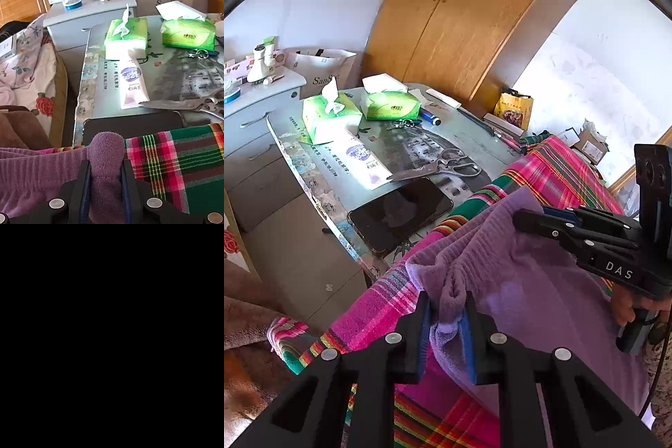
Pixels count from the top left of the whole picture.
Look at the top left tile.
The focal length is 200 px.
closer to viewer the point at [200, 209] vs the point at [208, 113]	the point at [200, 209]
distance between the point at [208, 113] and the point at [30, 103]	61 centimeters
the point at [34, 165] depth value	14 centimeters
the point at [163, 8] range from camera	42 centimeters
viewer distance to the point at [30, 103]	69 centimeters
nearer the camera, the point at [102, 130] or the point at [90, 87]	the point at [102, 130]
